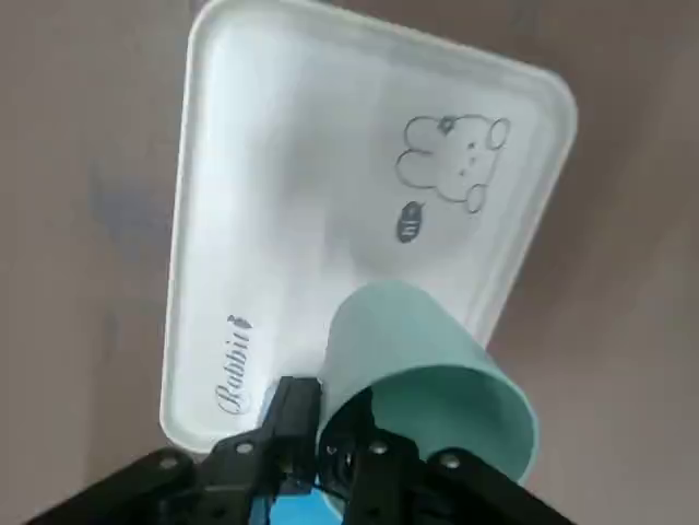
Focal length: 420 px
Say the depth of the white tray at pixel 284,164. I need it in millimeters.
The white tray at pixel 284,164 lies at roughly 246 millimeters from the camera.
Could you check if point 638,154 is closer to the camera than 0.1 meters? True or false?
False
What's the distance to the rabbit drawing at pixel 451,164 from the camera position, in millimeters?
Seen from the camera, the rabbit drawing at pixel 451,164 lies at a depth of 259 millimeters.
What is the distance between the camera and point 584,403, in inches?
Measured from the camera, point 584,403 is 14.3 inches away.
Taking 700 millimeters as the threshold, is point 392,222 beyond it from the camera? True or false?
False
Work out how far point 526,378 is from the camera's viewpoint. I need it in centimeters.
The distance between the lens and point 526,378 is 34.3 centimeters.
